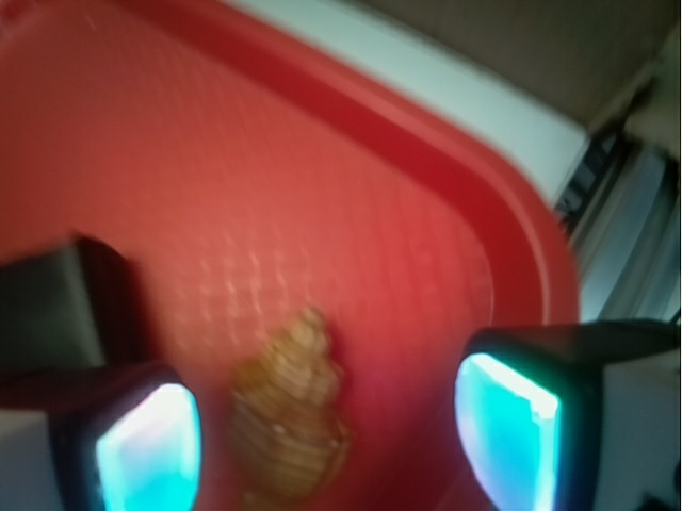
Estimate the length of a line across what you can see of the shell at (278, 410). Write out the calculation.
Real size ~ 3.0 cm
Edges: (231, 416), (335, 404)
Size in the image = sqrt((335 - 231)**2 + (416 - 404)**2) = 105 px
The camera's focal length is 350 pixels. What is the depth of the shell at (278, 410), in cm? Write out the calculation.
Distance = focal length * real size / size in the image = 350 * 3.0 / 105 = 10.0 cm
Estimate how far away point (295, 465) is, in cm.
9.6
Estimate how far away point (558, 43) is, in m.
0.106
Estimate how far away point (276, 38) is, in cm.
12.1
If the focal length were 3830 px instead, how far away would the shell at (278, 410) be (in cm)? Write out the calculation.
Distance = focal length * real size / size in the image = 3830 * 3.0 / 105 = 109.4 cm
